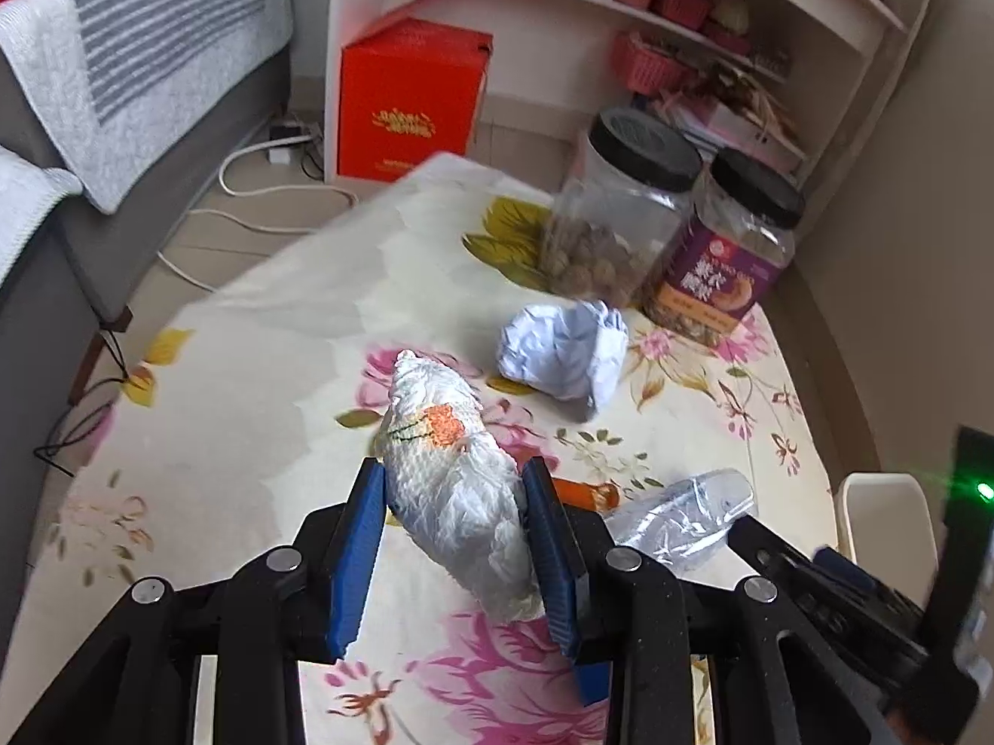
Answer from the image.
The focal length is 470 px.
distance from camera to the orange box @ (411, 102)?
75.9 centimetres
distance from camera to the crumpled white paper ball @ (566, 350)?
32.4 centimetres
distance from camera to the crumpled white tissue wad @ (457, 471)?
11.0 centimetres
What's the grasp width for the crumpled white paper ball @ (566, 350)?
8.5 centimetres
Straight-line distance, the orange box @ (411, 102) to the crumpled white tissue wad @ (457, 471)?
82.3 centimetres
